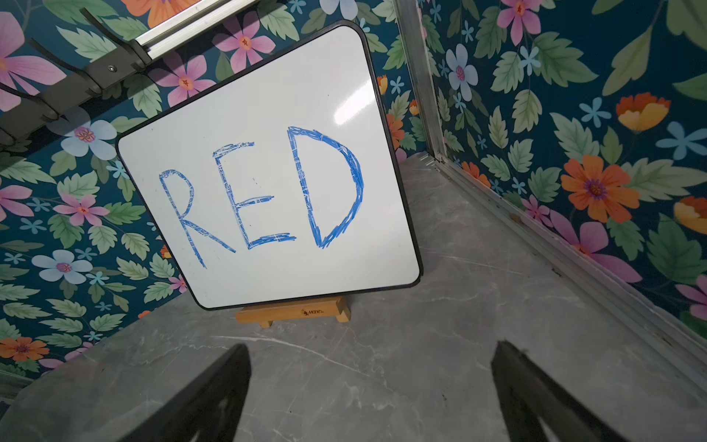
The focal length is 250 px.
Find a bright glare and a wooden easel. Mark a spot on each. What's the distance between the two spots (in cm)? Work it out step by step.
Bright glare: pixel (362, 97), depth ≈ 26.9 cm
Wooden easel: pixel (320, 307), depth ≈ 35.4 cm
Gap in the image plane ≈ 25.0 cm
Depth gap = 35.4 - 26.9 = 8.5 cm
Distance = √(gap in the image plane² + depth gap²) = √(25.0² + 8.5²) = 26.4 cm
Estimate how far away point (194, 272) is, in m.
0.42
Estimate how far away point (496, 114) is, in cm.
39.0
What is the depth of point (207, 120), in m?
0.32
